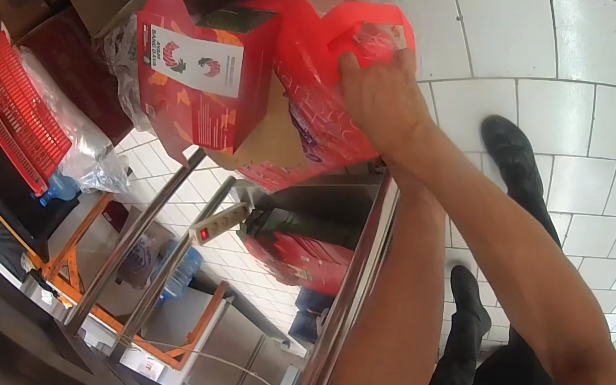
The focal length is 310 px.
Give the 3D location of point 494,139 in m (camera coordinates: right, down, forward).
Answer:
(0.417, -0.130, 0.602)

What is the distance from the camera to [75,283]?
1.30 metres

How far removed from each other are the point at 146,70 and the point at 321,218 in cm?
58.5

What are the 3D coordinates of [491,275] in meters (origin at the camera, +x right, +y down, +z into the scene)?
(0.151, 0.064, 0.216)

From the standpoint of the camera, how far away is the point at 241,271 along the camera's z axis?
2093 millimetres

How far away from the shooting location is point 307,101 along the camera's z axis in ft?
1.38

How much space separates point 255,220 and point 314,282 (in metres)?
0.27

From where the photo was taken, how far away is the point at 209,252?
209.7 centimetres

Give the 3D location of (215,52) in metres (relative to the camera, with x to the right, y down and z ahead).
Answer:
(-0.098, -0.151, 0.297)

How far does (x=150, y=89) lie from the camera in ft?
1.25

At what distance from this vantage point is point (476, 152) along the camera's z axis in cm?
70.6

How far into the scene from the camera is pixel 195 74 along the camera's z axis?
1.059ft

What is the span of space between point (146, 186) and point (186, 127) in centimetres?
153.7

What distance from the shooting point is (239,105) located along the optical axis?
35.5cm

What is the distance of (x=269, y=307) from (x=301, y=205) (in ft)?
5.60

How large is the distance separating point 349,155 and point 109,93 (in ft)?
1.71

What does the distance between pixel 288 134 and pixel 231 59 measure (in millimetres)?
200

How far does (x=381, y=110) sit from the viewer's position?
0.888 feet
